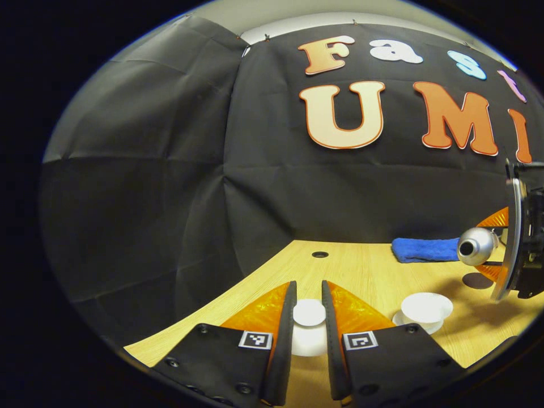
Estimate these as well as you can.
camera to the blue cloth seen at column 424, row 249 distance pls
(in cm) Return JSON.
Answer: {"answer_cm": 39.7}
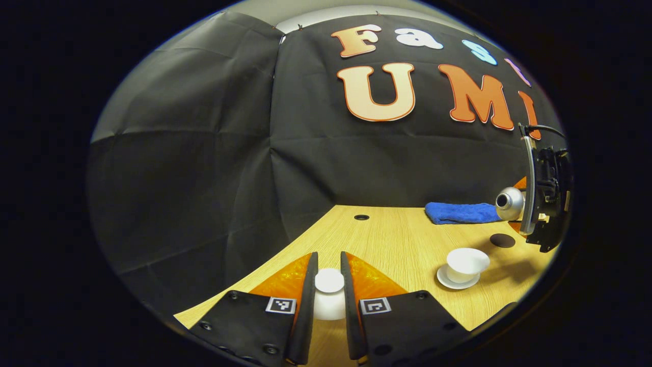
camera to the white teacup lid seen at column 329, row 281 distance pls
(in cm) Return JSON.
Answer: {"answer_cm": 9.5}
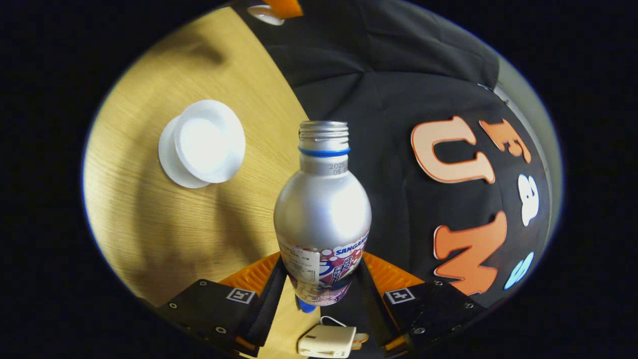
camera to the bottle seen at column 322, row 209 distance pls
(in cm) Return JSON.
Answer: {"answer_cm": 7.6}
